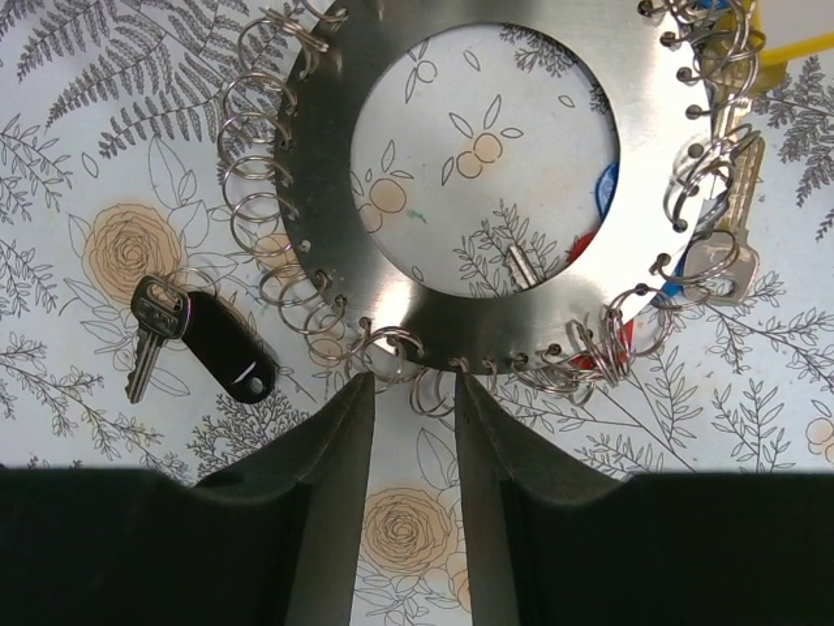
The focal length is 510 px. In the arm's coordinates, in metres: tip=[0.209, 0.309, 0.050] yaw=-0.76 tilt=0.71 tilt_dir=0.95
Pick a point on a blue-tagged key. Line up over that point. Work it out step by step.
Blue-tagged key: at (606, 185)
Spot straight below the gripper: (424, 357)
Offset right in the image ≈ 0.059 m
Offset up in the image ≈ 0.059 m
Image right, in the arm's axes = (cos(yaw), sin(yaw)) = (cos(-0.76), sin(-0.76)) = (0.725, -0.689)
Image up, in the arm's axes = (-sin(yaw), cos(yaw)) = (0.689, 0.725)
Move = offset right × image right + offset up × image up = 0.059 × (0.725, -0.689) + 0.059 × (0.689, 0.725) = (0.083, 0.002) m
Target = tip + move = (0.209, 0.309) + (0.083, 0.002) = (0.292, 0.311) m
Distance to move = √(0.083² + 0.002²) = 0.083 m
Lined up before the move (within 0.02 m)? 0.083 ≥ 0.02, so no
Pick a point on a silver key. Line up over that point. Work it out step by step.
Silver key: at (160, 307)
Spot straight below the gripper: (424, 357)
Offset right in the image ≈ -0.099 m
Offset up in the image ≈ 0.017 m
Image right, in the arm's axes = (cos(yaw), sin(yaw)) = (cos(-0.76), sin(-0.76)) = (0.725, -0.689)
Image up, in the arm's axes = (-sin(yaw), cos(yaw)) = (0.689, 0.725)
Move = offset right × image right + offset up × image up = -0.099 × (0.725, -0.689) + 0.017 × (0.689, 0.725) = (-0.060, 0.081) m
Target = tip + move = (0.209, 0.309) + (-0.060, 0.081) = (0.149, 0.390) m
Distance to move = √((-0.060)² + 0.081²) = 0.101 m
Lined up before the move (within 0.02 m)? 0.101 ≥ 0.02, so no
